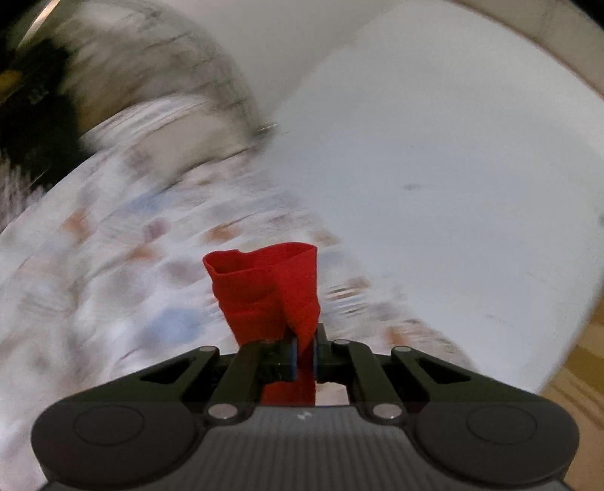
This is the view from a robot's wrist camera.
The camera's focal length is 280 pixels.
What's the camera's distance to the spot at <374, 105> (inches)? 57 inches
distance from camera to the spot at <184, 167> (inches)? 21 inches
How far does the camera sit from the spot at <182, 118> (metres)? 0.57 metres
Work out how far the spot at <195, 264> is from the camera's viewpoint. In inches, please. 16 inches
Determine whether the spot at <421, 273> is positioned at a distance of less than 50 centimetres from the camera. no
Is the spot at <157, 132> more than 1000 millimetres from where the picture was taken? no
